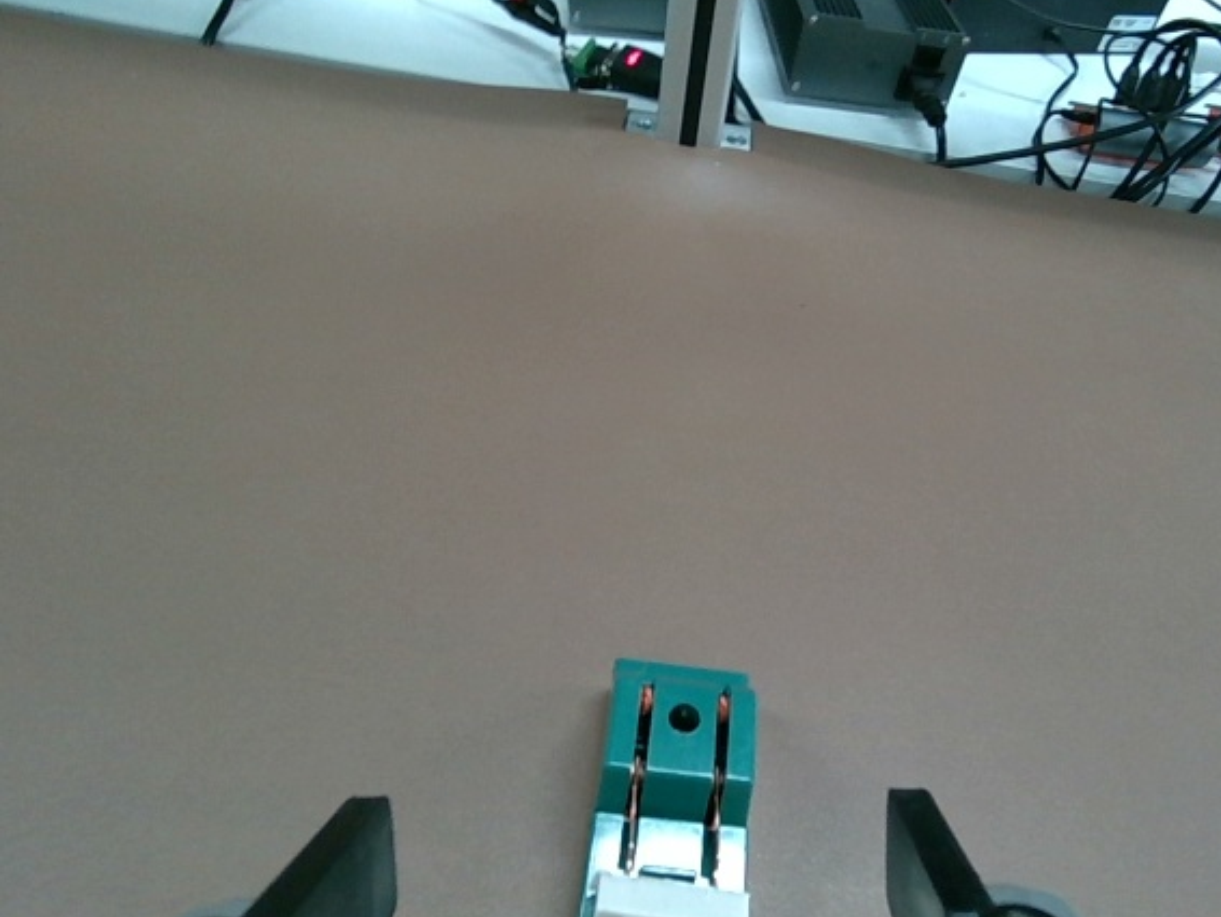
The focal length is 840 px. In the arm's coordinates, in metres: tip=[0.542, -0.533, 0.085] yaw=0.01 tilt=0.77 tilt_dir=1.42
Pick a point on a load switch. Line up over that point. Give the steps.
Load switch: pixel (667, 842)
Spot straight below the gripper: (627, 875)
Gap right in the picture: about 0.011 m
Gap up in the picture: about 0.012 m
Picture right, in the arm's axes = (cos(yaw), sin(yaw)) = (cos(0.01), sin(0.01)) = (1.000, 0.010)
Picture up, in the arm's axes = (-sin(yaw), cos(yaw)) = (-0.010, 1.000)
Move = gap right * picture right + gap up * picture up = 0.011 * (1.000, 0.010) + 0.012 * (-0.010, 1.000) = (0.011, 0.012) m
Target = tip + move = (0.542, -0.533) + (0.011, 0.012) = (0.553, -0.521) m
Length of the move = sqrt(0.011^2 + 0.012^2) = 0.016 m
Already lined up (within 0.02 m)? 0.016 < 0.02, so yes
